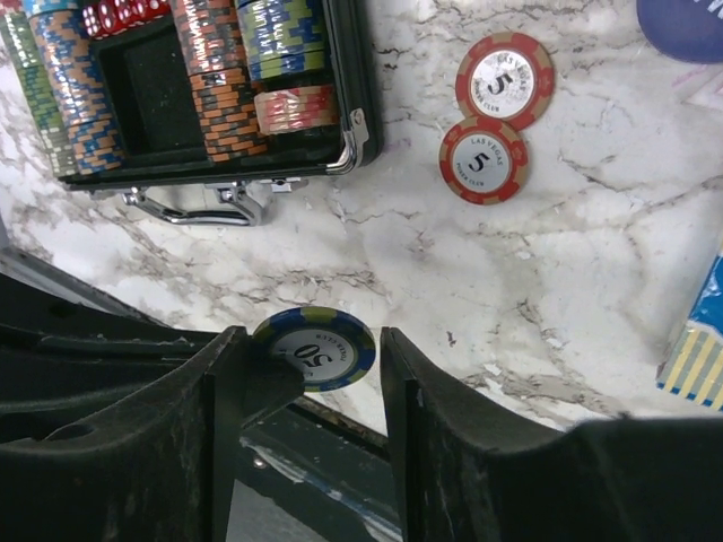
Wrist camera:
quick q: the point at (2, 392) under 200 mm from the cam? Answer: Yes
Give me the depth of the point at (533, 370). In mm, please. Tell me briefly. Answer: Roughly 248 mm from the viewpoint.
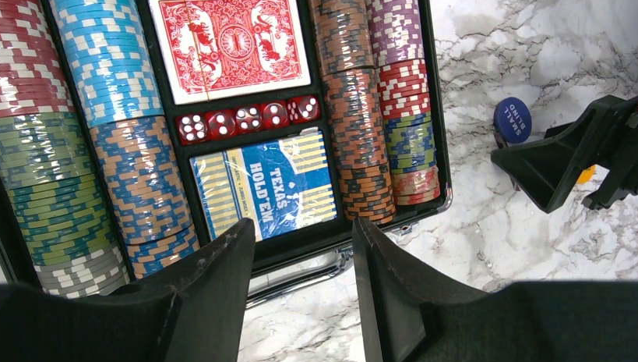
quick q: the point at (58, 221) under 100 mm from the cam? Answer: No
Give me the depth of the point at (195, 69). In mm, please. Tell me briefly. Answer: Roughly 207 mm from the viewpoint.
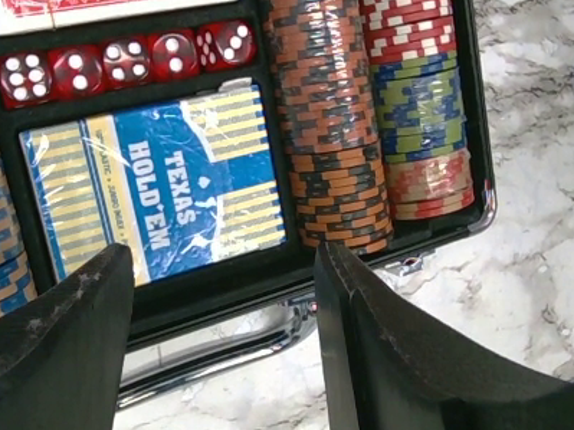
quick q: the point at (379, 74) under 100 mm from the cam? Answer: No
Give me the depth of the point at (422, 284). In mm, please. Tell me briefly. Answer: Roughly 326 mm from the viewpoint.
